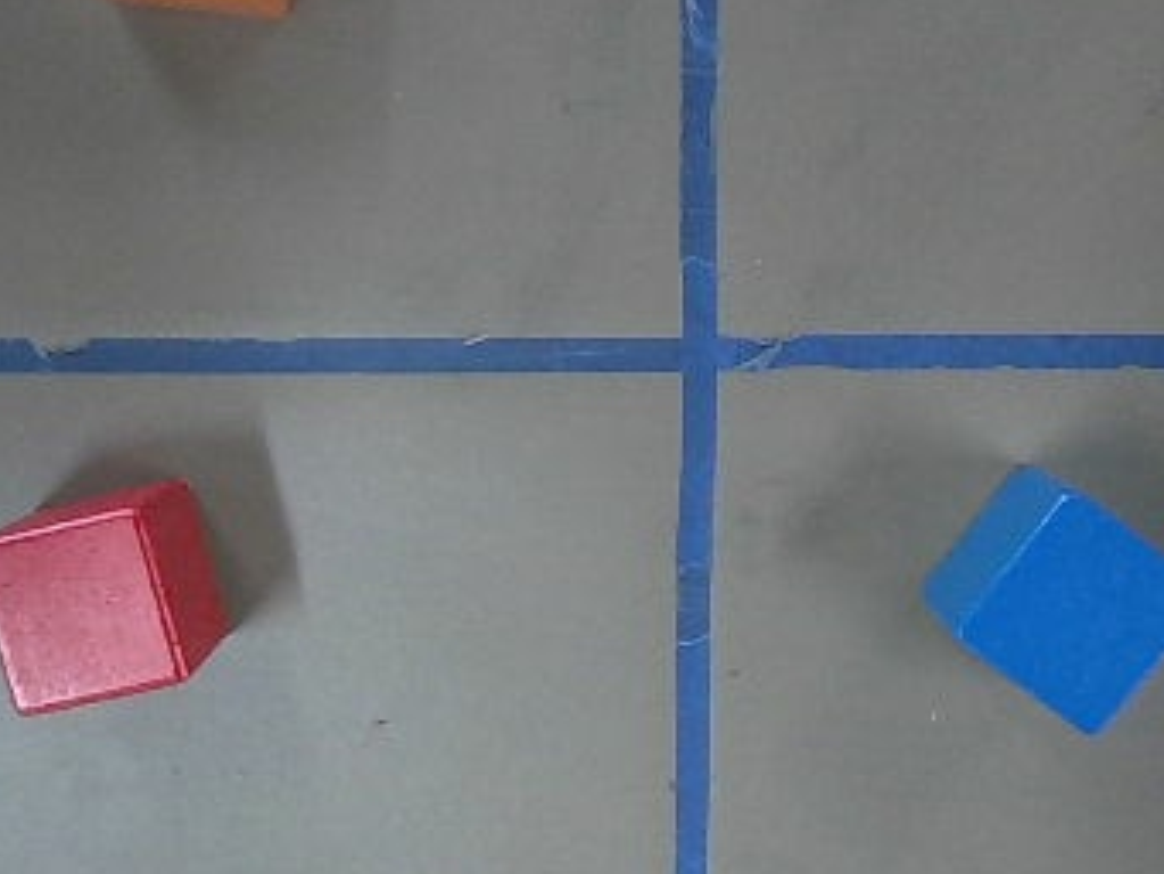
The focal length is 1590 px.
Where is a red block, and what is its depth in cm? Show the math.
Position in the image: (97, 592)
Edge pixels: (77, 502), (123, 694)
Span in the image = √((123 − 77)² + (694 − 502)²) = 197 px
Actual span ≈ 5.2 cm
Distance from the camera = focal length × actual span / span in the image = 1590 × 5.2 / 197 = 42.0 cm
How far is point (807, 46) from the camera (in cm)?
43.4
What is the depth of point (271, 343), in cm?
45.4
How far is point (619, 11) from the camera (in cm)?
43.3
